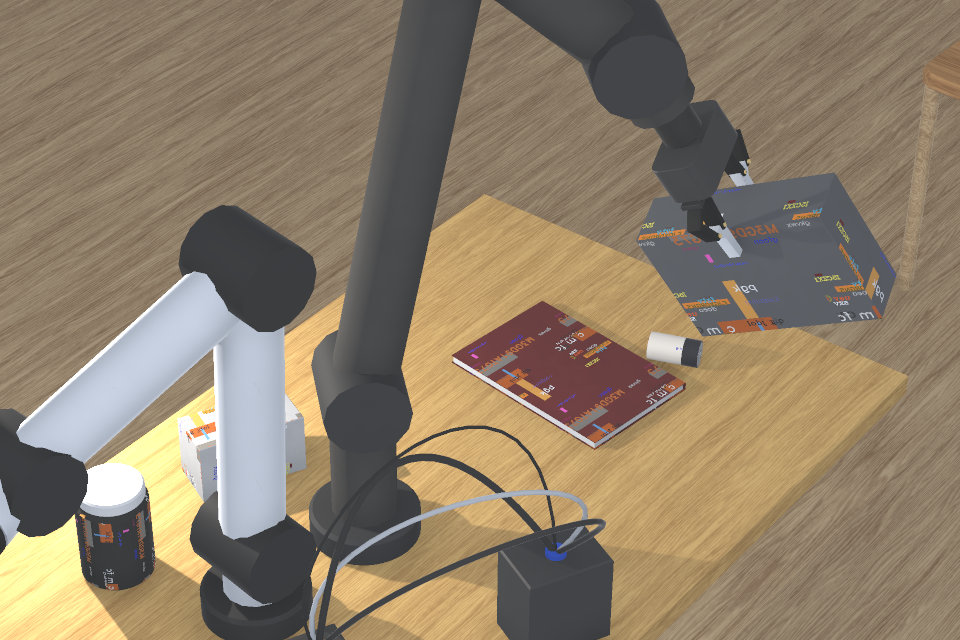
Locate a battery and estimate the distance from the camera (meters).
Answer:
[674,349], 2.743 meters

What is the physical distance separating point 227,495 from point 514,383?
51.3 centimetres

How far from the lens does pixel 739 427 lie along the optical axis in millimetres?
2669

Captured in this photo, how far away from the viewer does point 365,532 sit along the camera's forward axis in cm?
246.7

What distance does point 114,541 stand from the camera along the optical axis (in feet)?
7.860

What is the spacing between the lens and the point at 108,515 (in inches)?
93.64

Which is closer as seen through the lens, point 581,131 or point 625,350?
point 625,350

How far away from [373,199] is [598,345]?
0.593 m

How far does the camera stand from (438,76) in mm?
2164

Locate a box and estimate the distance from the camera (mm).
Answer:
(778, 262), 2353 mm

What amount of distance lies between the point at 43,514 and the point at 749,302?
75.2cm

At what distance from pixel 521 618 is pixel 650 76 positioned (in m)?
0.559

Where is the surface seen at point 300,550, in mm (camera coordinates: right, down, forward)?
(-180, 232, 2349)

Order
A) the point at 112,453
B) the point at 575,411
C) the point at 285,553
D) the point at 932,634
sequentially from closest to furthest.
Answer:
the point at 285,553
the point at 575,411
the point at 932,634
the point at 112,453

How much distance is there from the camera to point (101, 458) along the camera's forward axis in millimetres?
3909

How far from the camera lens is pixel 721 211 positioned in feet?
7.759

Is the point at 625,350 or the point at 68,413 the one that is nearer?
the point at 68,413

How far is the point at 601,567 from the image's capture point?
2.329 metres

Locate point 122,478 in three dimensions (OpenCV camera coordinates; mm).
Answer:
(-368, 163, 2408)
